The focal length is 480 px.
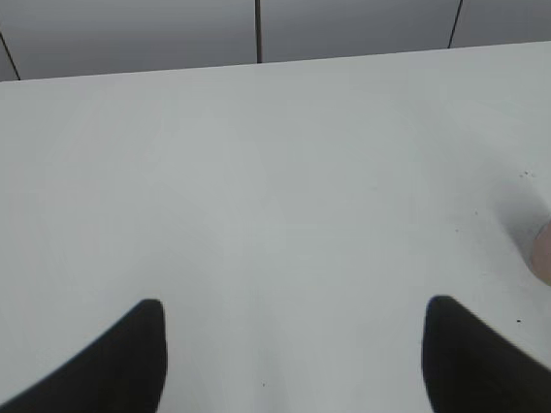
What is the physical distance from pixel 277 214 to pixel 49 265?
0.19 metres

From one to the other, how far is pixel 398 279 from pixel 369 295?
0.03 meters

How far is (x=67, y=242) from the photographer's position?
0.40 m

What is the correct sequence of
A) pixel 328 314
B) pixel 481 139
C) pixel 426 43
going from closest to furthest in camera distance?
pixel 328 314, pixel 481 139, pixel 426 43

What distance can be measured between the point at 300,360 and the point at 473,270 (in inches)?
5.97

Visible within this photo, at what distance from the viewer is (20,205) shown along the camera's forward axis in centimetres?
43.4

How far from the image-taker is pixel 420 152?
46.4 cm

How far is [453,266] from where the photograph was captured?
14.49 inches

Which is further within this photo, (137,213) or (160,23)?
(160,23)

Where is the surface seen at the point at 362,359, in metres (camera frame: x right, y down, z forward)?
(0.057, 0.101, 0.319)

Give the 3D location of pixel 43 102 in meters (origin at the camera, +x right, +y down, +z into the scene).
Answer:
(-0.265, -0.119, 0.551)

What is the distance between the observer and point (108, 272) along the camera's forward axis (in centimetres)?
37.8

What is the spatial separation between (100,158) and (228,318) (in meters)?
0.23

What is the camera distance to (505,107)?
51.2 cm

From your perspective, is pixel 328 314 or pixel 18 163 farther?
pixel 18 163

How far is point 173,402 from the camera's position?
306 millimetres

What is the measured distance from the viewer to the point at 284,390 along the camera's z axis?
0.31m

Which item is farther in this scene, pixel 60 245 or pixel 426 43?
pixel 426 43

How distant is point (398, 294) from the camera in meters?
0.35

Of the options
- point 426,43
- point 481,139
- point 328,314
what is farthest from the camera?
point 426,43

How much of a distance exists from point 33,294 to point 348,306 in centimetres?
23.6

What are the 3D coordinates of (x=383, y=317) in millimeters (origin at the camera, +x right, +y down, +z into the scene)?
(77, 78, 340)
